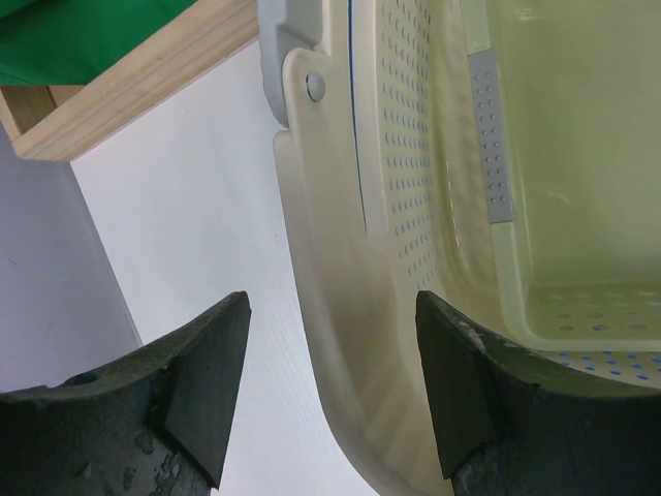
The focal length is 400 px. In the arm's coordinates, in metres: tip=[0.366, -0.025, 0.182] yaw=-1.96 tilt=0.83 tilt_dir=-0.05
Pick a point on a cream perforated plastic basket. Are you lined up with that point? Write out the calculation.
Cream perforated plastic basket: at (492, 176)
Where the gripper would land, going straight down: (330, 299)
Gap right in the picture ≈ 0.057 m
Gap up in the picture ≈ 0.051 m
Picture right, in the arm's axes = (cos(yaw), sin(yaw)) = (cos(-1.96), sin(-1.96)) = (-0.379, -0.925)
Picture up, in the arm's axes = (-sin(yaw), cos(yaw)) = (0.925, -0.379)
Move = gap right × picture right + gap up × picture up = 0.057 × (-0.379, -0.925) + 0.051 × (0.925, -0.379) = (0.026, -0.072) m
Goal = tip + move = (0.366, -0.025) + (0.026, -0.072) = (0.392, -0.097) m
Length of the move = √(0.026² + (-0.072)²) = 0.077 m
Lined up (within 0.02 m)? 0.077 ≥ 0.02, so no
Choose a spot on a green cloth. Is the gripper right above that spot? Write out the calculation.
Green cloth: at (56, 41)
Where the gripper would land, going straight down: (330, 299)
Gap right in the picture ≈ -0.263 m
Gap up in the picture ≈ 0.161 m
Picture right, in the arm's axes = (cos(yaw), sin(yaw)) = (cos(-1.96), sin(-1.96)) = (-0.379, -0.925)
Picture up, in the arm's axes = (-sin(yaw), cos(yaw)) = (0.925, -0.379)
Move = gap right × picture right + gap up × picture up = -0.263 × (-0.379, -0.925) + 0.161 × (0.925, -0.379) = (0.249, 0.182) m
Goal = tip + move = (0.366, -0.025) + (0.249, 0.182) = (0.615, 0.157) m
Length of the move = √(0.249² + 0.182²) = 0.308 m
Lined up (within 0.02 m)? 0.308 ≥ 0.02, so no
